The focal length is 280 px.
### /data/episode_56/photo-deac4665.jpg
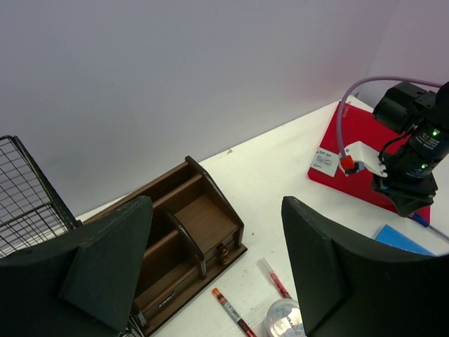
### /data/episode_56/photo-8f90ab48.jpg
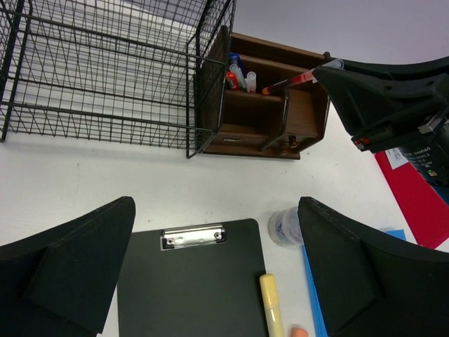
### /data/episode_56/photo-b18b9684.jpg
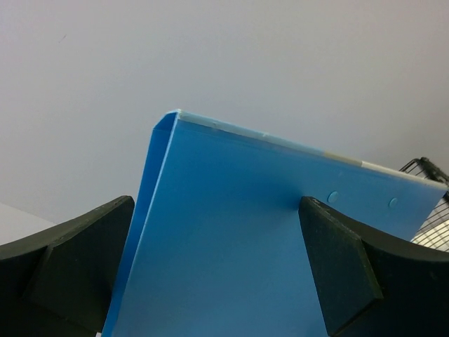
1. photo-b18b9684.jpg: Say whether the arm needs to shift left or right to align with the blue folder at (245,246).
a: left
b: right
b
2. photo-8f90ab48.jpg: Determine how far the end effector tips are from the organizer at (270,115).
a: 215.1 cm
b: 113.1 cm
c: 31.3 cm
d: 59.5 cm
c
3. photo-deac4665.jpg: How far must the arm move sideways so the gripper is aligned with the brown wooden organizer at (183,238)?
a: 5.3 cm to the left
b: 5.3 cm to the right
a
